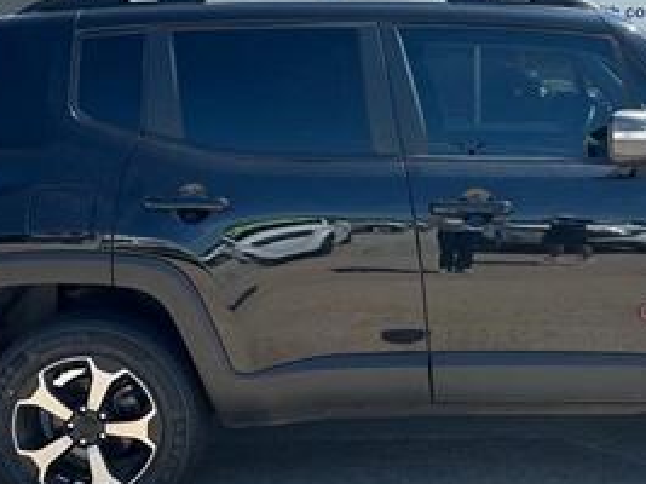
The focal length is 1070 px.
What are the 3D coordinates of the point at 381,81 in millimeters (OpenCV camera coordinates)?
(215, -596, 3921)

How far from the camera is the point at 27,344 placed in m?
4.04

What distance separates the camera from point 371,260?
3.83 meters

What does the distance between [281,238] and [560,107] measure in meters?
1.13

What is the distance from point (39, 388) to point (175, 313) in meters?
0.57

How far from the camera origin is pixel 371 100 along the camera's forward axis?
154 inches

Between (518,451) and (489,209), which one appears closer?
(489,209)

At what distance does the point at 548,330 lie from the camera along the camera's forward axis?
12.5ft

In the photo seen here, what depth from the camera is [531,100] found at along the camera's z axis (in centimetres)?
391

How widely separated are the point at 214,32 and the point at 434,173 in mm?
995

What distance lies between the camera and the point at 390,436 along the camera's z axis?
4741 mm

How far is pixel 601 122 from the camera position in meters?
3.85

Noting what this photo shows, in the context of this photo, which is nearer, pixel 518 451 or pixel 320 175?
pixel 320 175

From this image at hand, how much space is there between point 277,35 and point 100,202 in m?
0.88

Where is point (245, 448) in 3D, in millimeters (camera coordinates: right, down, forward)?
(-321, 888, 4790)

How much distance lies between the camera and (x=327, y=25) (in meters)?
3.99

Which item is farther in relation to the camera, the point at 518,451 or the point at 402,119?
the point at 518,451

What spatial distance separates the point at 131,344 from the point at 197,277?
0.35 metres

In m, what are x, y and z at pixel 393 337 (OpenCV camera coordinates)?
(0.26, 0.34, 3.89)

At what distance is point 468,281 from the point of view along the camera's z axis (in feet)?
12.5

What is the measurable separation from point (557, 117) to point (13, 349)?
7.06 ft
